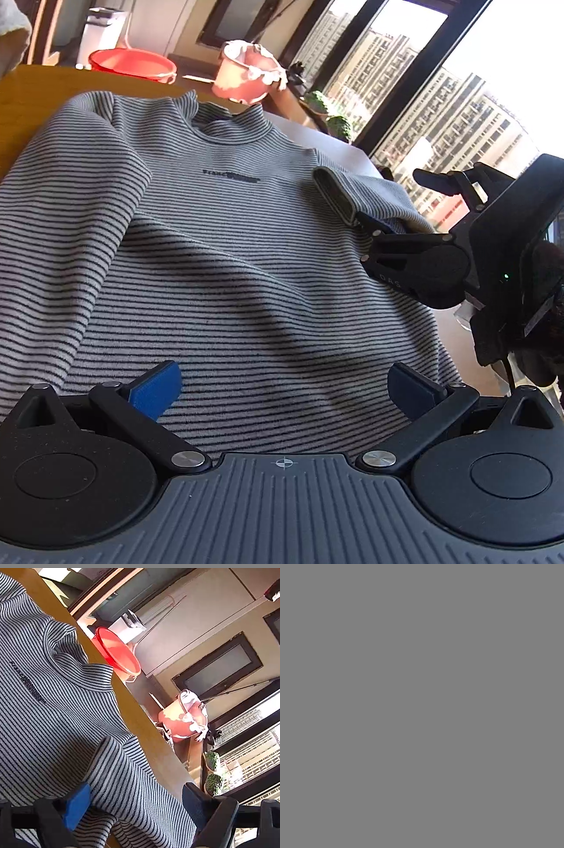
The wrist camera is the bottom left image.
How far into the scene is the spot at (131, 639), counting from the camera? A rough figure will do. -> Roughly 2.0 metres.
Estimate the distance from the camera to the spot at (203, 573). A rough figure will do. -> Roughly 2.0 metres.
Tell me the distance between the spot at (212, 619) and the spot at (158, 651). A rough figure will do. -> Roughly 0.7 metres.
